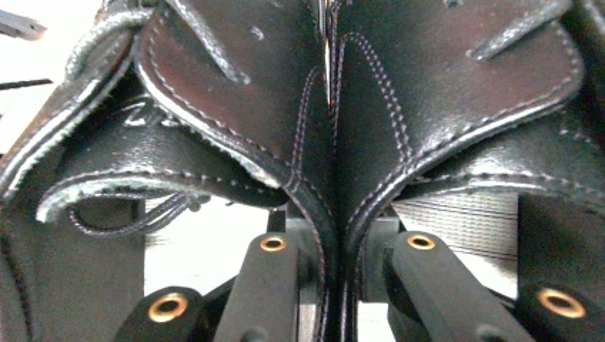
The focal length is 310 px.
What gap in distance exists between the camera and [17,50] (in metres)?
0.366
